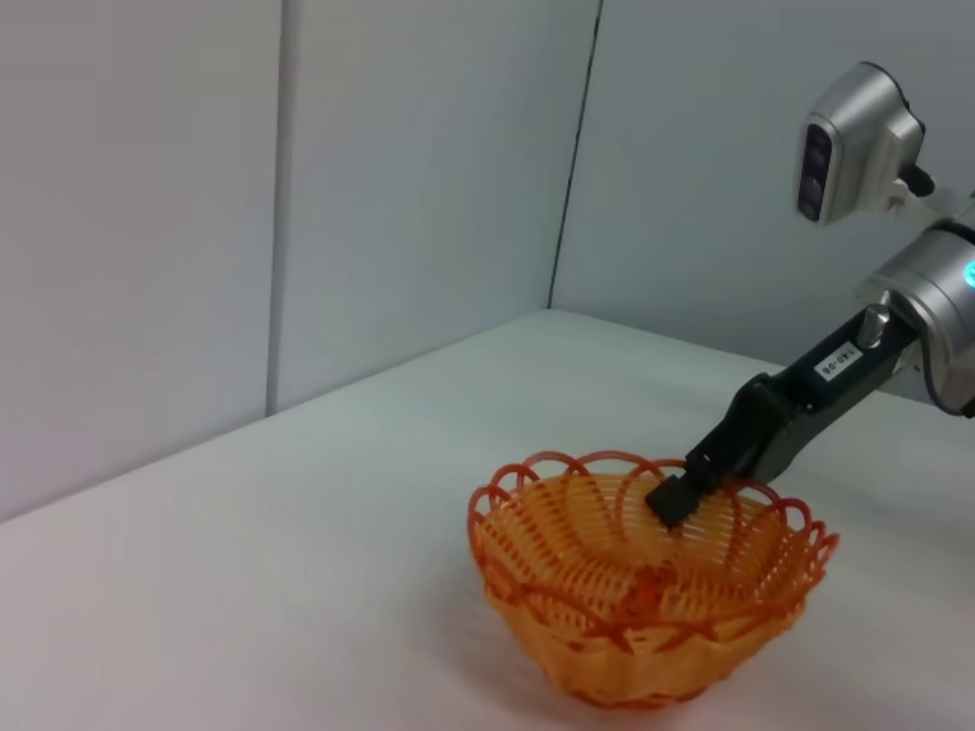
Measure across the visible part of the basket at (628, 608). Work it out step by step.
Actual span ≈ 12.5 cm
Edges: (468, 535), (789, 626)
Span in pixels = √((789 - 468)² + (626 - 535)²) = 334 px
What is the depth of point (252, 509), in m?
0.456
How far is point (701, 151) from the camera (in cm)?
80.0
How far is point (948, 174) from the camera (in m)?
0.722
